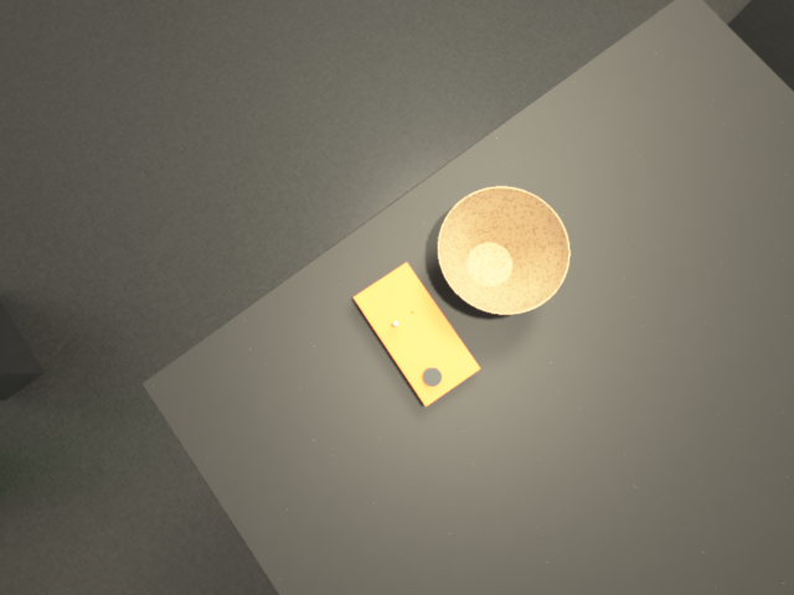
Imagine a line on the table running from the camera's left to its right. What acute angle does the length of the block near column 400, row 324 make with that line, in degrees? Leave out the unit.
56
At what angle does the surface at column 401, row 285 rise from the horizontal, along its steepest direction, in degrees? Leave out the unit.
0
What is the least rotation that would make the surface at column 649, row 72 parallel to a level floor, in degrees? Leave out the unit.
0
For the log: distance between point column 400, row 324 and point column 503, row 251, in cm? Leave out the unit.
19.6
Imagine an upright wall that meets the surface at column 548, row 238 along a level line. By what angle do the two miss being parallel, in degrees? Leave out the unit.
28
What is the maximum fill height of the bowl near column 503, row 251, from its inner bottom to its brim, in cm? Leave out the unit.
8.6
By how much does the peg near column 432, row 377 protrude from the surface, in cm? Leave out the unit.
0.8
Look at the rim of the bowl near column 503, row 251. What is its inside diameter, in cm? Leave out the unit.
17.0
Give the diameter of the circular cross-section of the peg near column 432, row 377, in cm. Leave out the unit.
2.7
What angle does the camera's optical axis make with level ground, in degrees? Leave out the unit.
81
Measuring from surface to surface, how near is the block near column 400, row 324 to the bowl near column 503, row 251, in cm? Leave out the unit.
4.4
